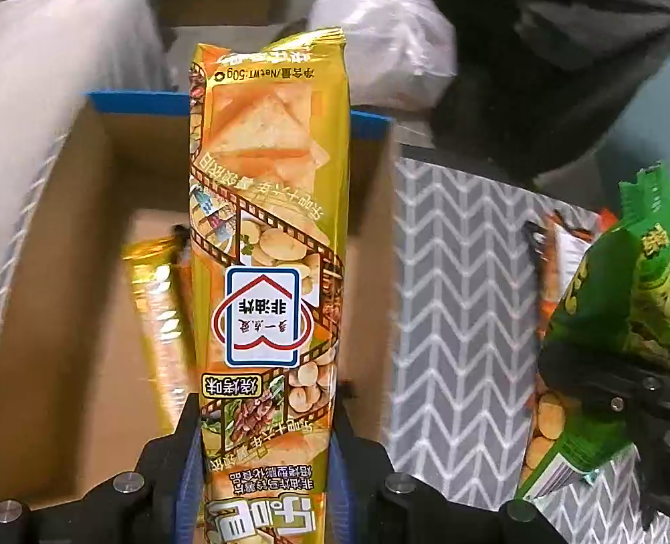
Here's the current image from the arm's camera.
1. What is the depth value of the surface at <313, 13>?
~58.8 centimeters
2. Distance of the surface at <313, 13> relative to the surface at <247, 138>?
~63.3 centimeters
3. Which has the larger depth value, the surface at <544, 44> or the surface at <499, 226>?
the surface at <544, 44>
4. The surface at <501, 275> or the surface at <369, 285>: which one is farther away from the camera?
the surface at <501, 275>
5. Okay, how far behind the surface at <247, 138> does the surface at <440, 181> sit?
~29.2 centimeters
